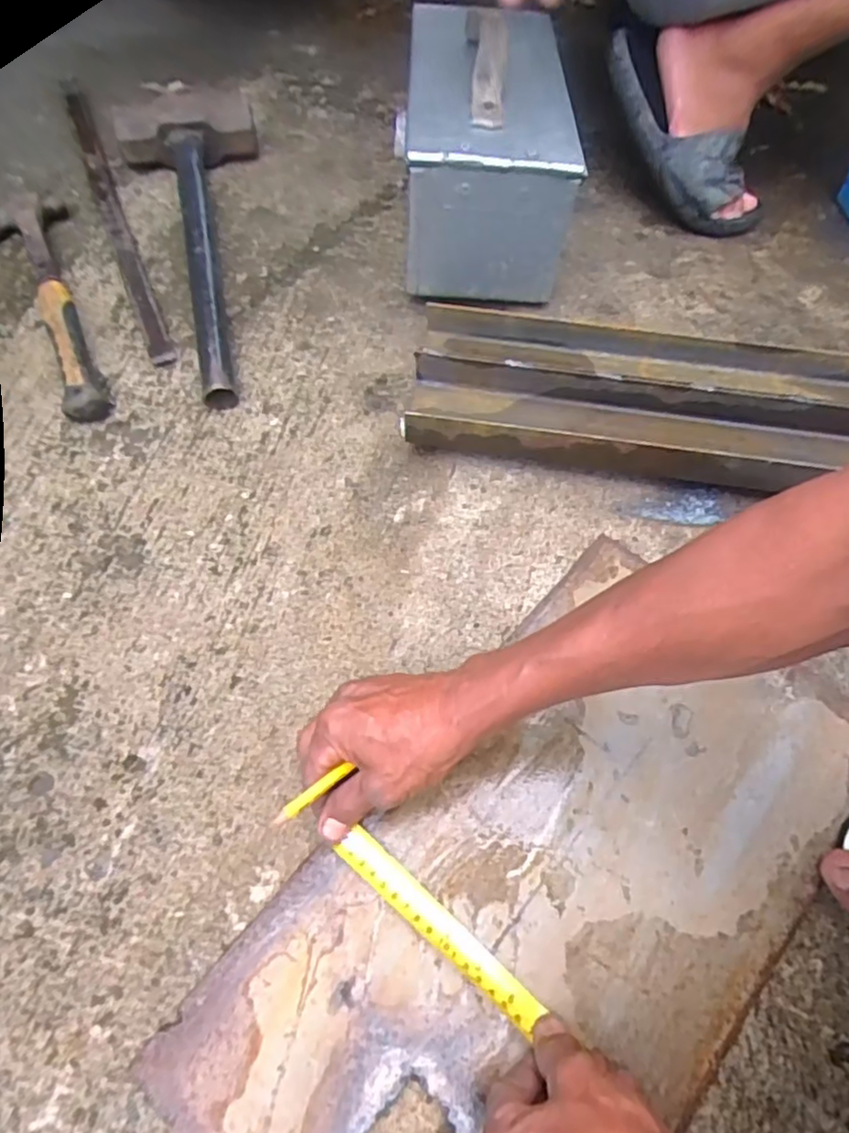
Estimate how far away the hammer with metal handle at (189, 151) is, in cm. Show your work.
Opposite edges: (135, 105), (236, 405)
Actual size ≈ 31.4 cm
Apparent size = sqrt((236 - 135)^2 + (405 - 105)^2) = 317 px
Focal length ≈ 650 px
Depth = focal length * actual size / apparent size = 650 * 31.4 / 317 = 64.4 cm
